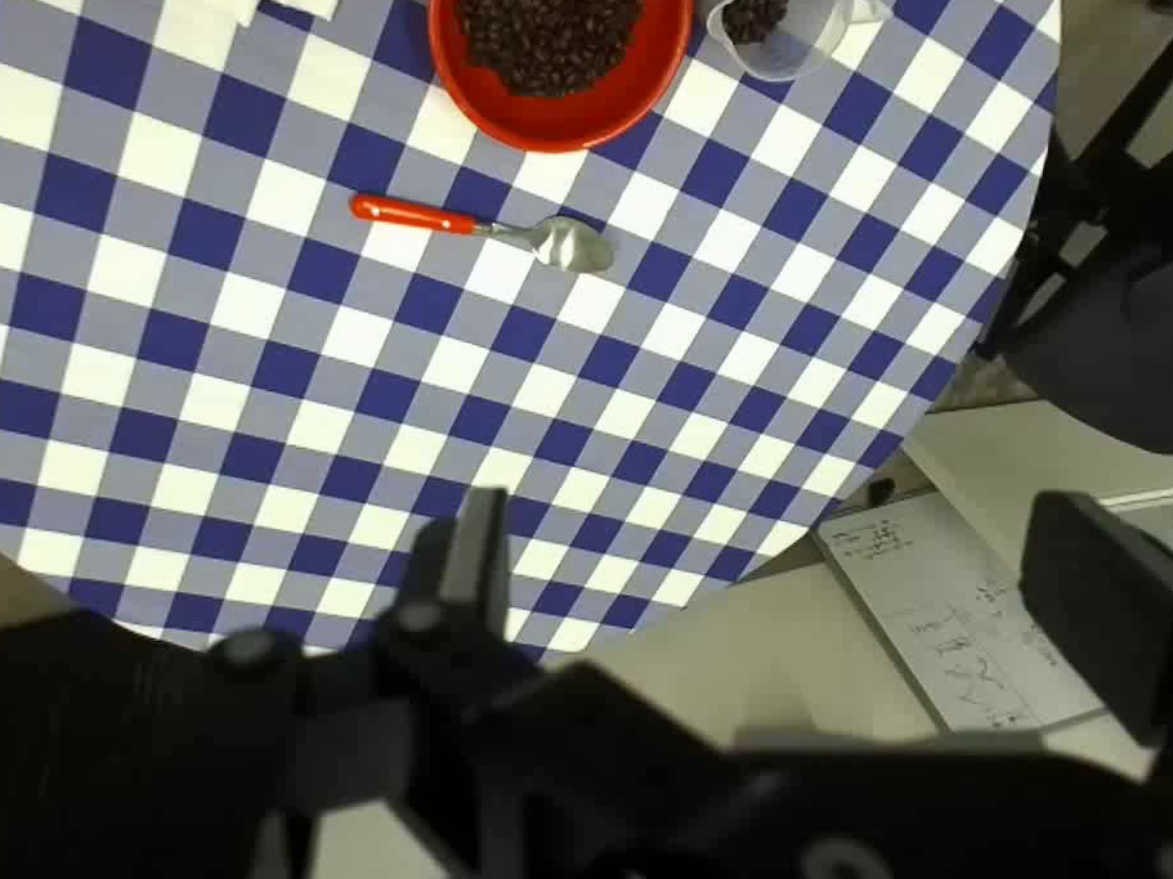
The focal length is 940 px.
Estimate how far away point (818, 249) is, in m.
0.773
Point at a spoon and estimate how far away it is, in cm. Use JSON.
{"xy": [456, 222], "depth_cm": 66.7}
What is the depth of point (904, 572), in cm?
208.2
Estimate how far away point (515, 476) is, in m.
0.827
